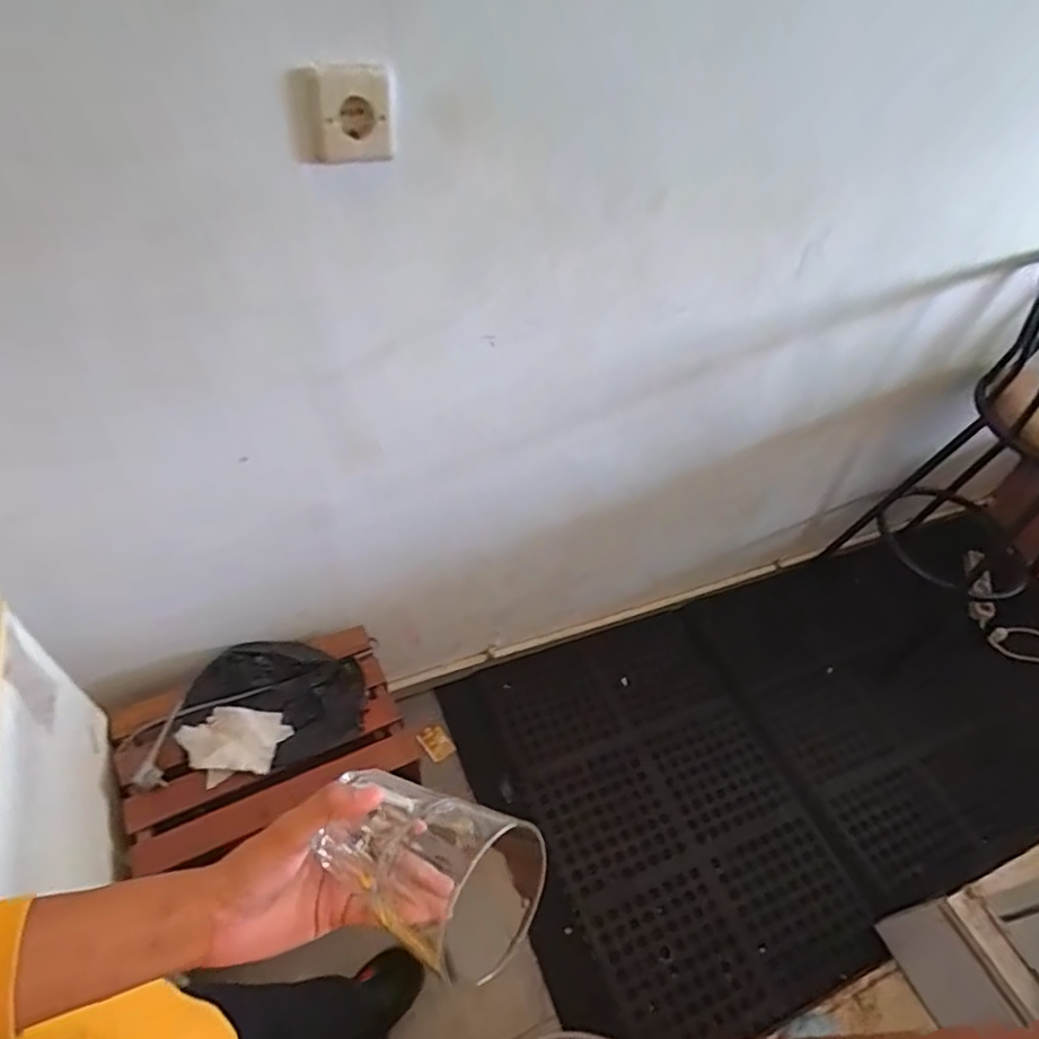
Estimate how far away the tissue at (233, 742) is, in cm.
110.3
